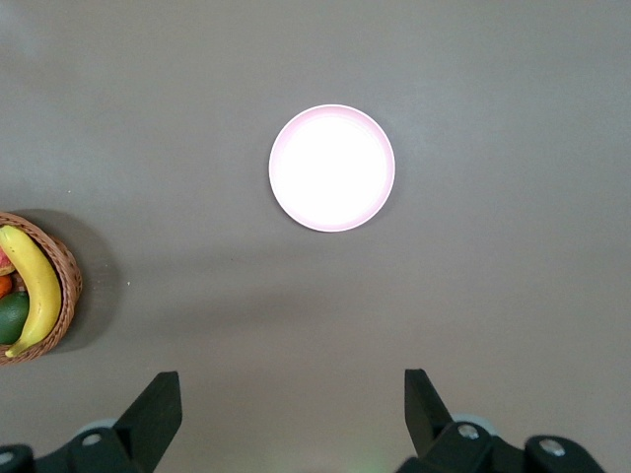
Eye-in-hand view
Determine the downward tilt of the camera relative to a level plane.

About 82 deg.

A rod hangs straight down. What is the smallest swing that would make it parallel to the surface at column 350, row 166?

About 88 deg.

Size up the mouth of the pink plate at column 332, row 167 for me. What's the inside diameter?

About 7.1 in.

